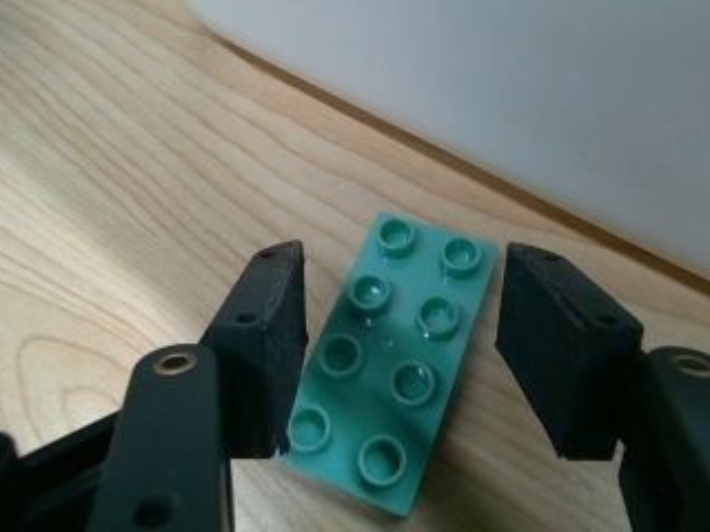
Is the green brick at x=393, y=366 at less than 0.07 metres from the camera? Nope
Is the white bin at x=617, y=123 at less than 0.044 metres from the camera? Nope
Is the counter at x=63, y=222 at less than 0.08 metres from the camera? Nope
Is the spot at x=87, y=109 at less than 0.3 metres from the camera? Yep
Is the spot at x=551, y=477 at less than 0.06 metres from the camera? Nope
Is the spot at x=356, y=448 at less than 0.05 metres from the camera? Nope
